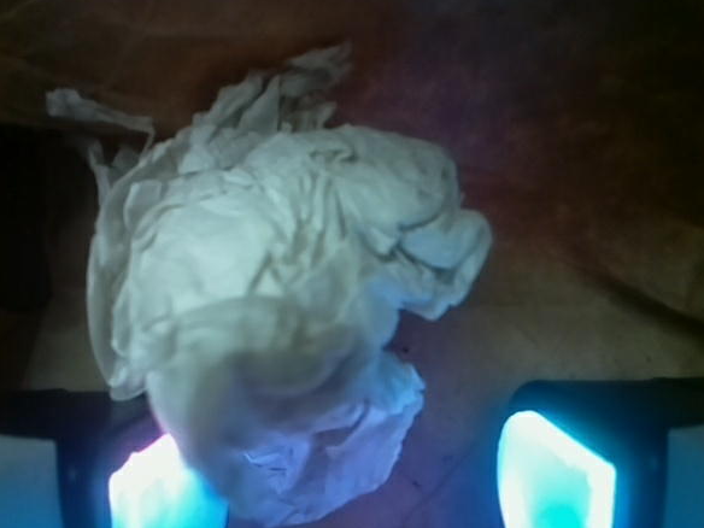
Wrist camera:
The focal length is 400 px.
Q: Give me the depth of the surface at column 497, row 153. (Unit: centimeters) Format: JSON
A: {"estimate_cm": 7.4}
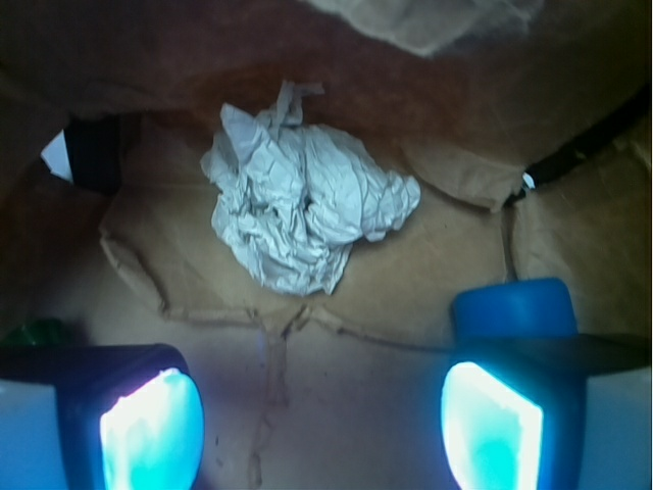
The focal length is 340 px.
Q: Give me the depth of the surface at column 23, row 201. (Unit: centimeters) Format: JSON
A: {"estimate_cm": 10.3}
